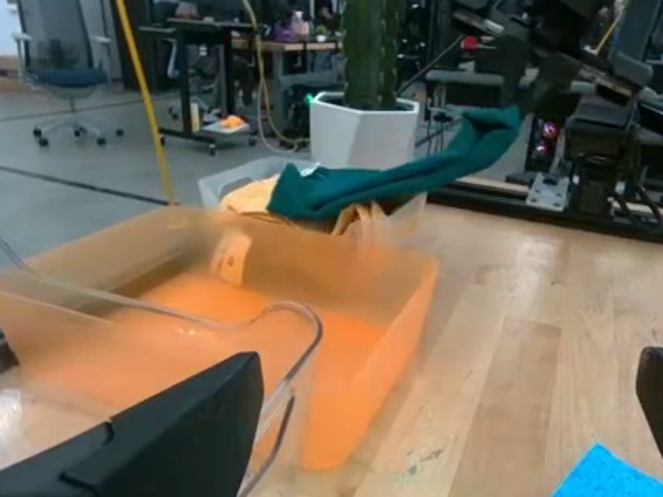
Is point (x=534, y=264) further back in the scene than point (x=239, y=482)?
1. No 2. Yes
2
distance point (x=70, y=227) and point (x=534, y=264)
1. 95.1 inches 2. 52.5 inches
1
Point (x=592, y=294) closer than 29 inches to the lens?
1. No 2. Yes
2
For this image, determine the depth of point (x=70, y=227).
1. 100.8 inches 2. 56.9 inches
1
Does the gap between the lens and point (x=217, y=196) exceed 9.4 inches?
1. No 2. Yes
2
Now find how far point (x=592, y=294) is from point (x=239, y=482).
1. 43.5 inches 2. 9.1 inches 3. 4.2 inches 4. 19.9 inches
4
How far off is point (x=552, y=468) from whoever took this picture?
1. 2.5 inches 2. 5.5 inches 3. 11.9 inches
3
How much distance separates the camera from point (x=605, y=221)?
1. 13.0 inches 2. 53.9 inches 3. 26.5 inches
3
